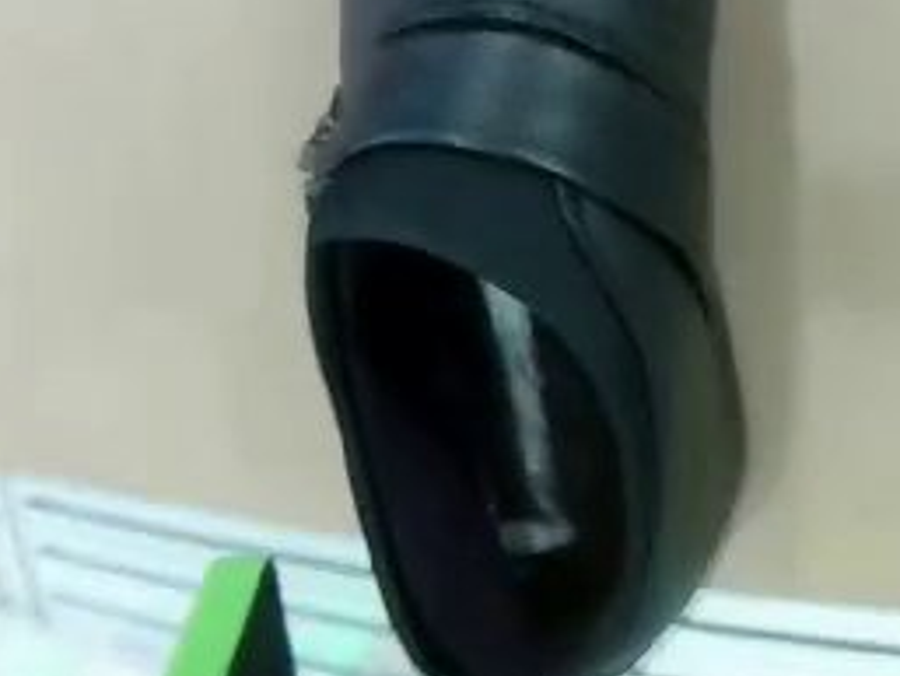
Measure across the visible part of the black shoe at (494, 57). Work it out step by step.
Real size ≈ 6.7 cm
Edge pixels: (345, 59), (709, 55)
Size in pixels = √((709 − 345)² + (59 − 55)²) = 364 px
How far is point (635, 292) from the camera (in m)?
0.21
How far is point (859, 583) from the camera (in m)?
0.31
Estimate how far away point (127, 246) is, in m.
0.36
